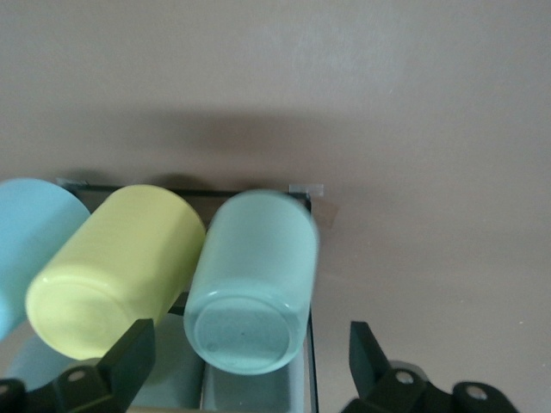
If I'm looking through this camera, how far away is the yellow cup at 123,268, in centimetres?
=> 15.1 centimetres
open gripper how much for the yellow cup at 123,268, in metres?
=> 0.061 metres
